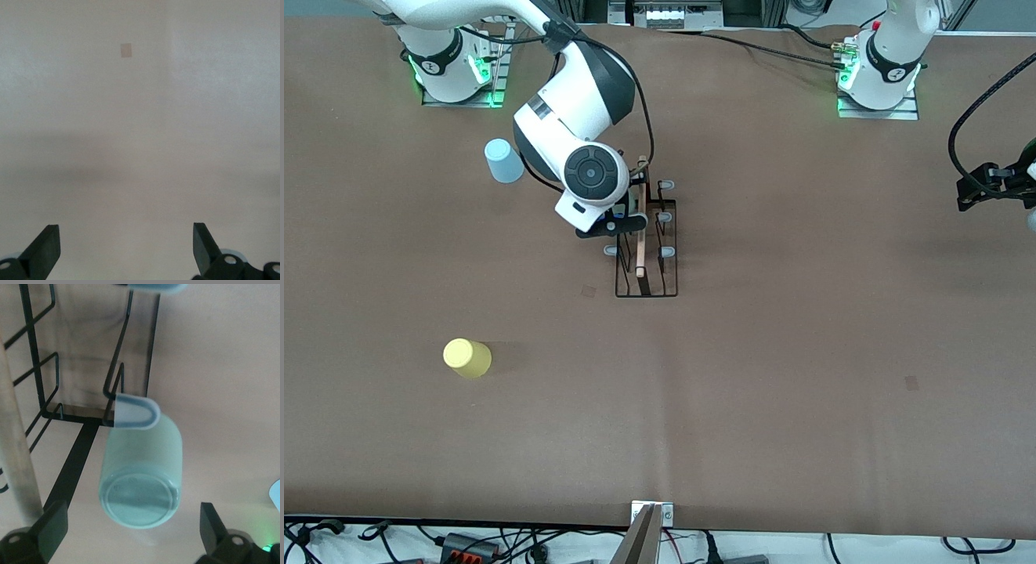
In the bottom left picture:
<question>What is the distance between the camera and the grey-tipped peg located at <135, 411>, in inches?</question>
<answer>roughly 4.8 inches</answer>
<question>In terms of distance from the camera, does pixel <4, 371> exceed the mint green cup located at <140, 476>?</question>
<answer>no</answer>
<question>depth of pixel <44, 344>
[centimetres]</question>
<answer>roughly 25.5 centimetres</answer>
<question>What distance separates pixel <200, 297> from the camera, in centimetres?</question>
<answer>roughly 21.7 centimetres</answer>
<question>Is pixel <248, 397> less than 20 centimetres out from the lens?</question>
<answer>no</answer>
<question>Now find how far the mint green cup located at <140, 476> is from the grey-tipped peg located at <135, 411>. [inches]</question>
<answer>roughly 2.7 inches</answer>
